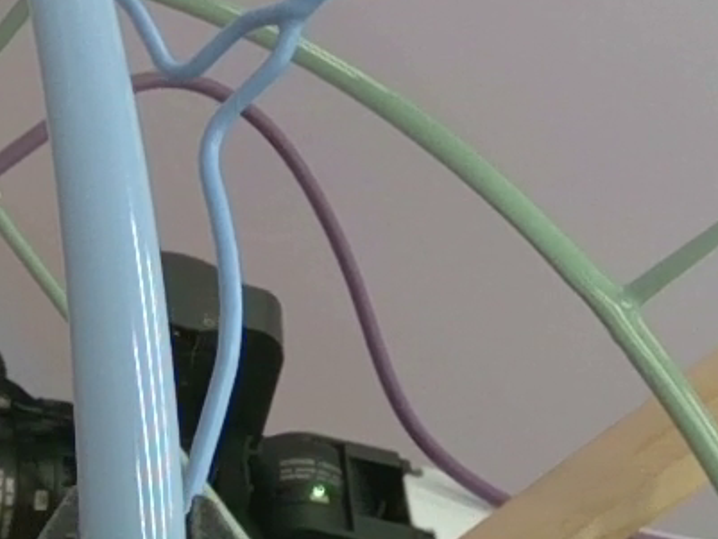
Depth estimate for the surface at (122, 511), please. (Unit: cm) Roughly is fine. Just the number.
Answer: 11
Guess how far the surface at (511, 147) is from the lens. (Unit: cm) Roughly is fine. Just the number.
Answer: 88
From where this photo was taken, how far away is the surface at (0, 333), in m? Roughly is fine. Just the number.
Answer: 1.01
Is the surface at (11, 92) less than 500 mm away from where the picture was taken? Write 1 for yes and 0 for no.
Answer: 0
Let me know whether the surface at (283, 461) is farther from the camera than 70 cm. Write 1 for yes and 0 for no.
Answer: 0
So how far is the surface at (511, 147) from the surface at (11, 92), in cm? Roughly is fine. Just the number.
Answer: 44
